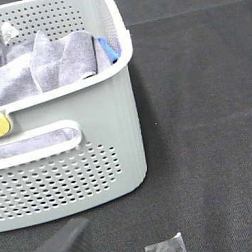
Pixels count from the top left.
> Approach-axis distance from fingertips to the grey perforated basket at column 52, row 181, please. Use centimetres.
about 23.7 cm
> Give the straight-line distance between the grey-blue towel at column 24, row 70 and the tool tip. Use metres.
about 0.432 m
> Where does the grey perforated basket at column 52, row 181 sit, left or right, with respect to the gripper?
left
